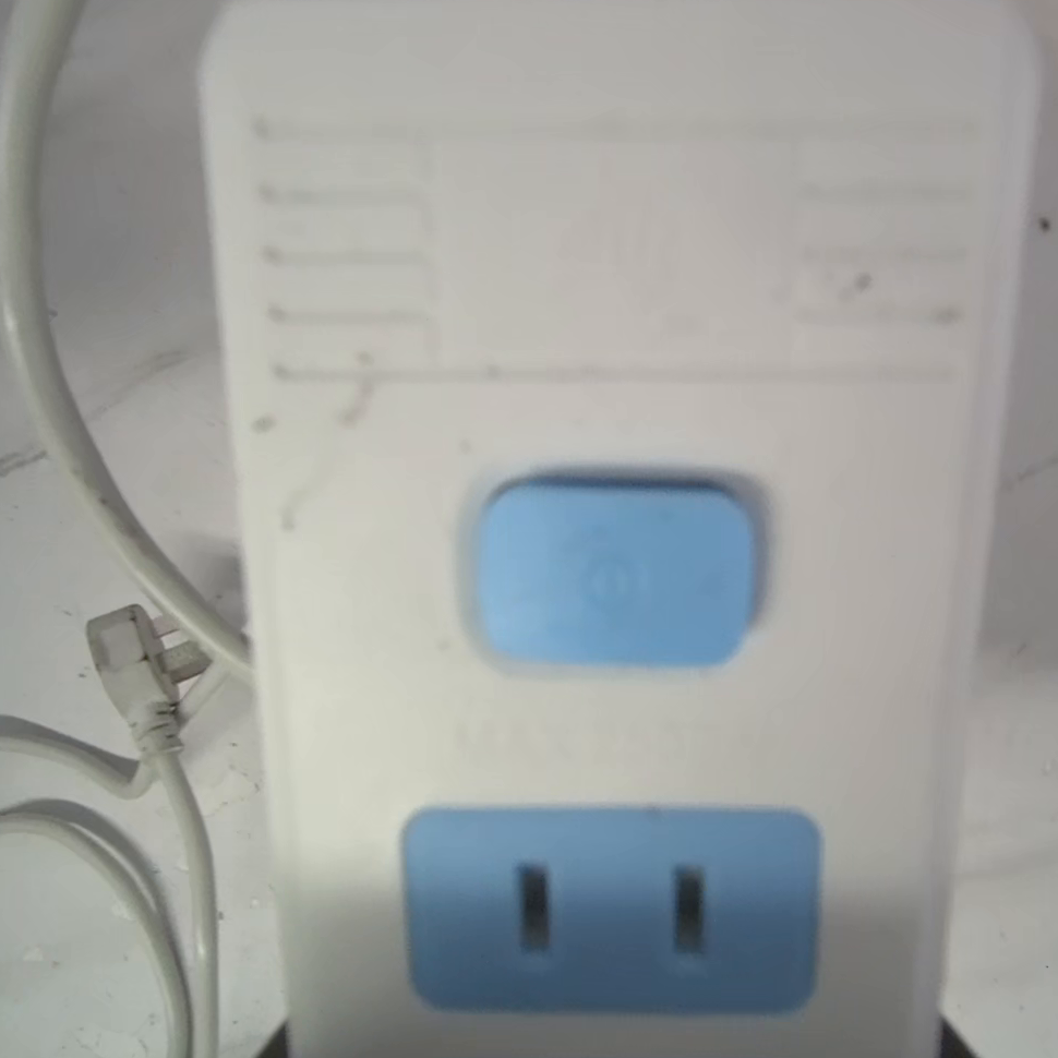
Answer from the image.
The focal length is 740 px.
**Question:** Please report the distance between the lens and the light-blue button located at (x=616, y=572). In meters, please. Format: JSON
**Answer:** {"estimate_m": 0.056}

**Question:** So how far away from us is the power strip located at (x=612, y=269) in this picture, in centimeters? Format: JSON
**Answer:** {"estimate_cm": 5.4}

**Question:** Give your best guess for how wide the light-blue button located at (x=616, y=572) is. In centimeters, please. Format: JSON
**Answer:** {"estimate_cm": 1.4}

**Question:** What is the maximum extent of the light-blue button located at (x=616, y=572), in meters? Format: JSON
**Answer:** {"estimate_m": 0.022}

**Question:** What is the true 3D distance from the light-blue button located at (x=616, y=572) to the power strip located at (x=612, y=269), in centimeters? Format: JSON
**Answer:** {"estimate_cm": 2.1}

